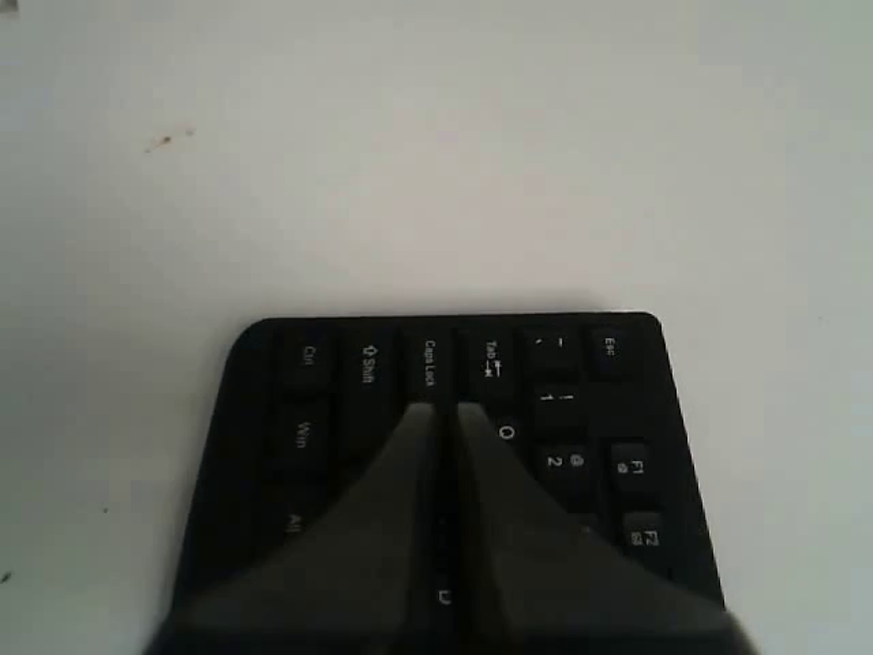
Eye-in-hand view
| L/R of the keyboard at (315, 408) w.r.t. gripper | Left. |
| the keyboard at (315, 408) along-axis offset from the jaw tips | 2.8 in. |
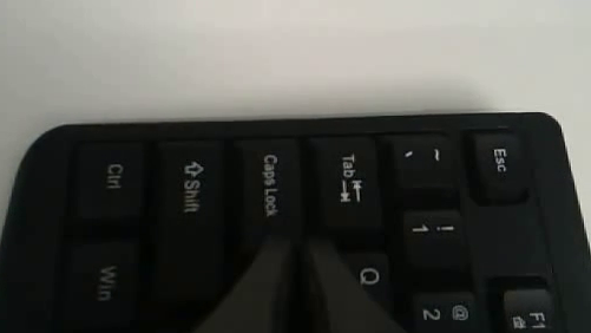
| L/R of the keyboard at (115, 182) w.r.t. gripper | Left. |
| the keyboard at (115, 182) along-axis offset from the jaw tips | 1.0 in. |
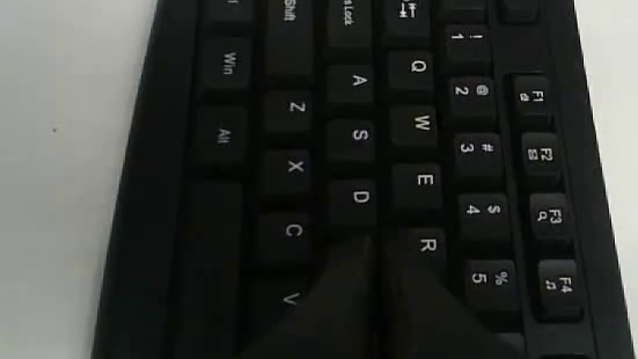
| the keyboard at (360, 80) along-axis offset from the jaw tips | 2.7 in. |
